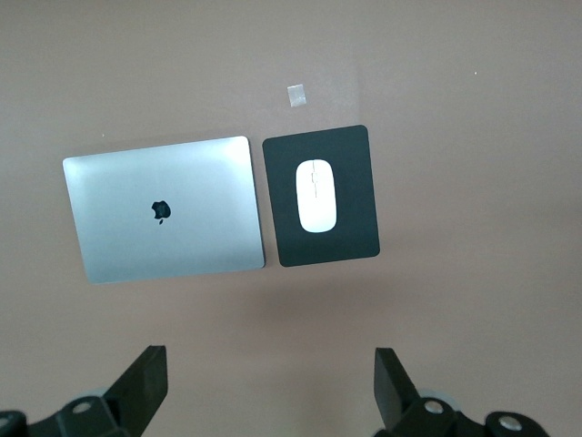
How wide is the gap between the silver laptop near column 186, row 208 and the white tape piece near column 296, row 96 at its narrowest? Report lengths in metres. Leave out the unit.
0.085
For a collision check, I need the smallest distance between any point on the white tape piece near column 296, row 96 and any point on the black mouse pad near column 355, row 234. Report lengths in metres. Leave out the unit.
0.040
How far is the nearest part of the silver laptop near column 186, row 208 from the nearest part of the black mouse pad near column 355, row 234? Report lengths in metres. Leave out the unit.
0.020
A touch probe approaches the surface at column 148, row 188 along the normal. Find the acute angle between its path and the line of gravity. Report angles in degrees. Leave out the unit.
1
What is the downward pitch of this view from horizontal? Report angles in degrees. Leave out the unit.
80
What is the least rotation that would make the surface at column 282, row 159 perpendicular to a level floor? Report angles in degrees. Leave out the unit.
89
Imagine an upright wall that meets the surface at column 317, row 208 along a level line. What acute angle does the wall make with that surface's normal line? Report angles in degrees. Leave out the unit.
0
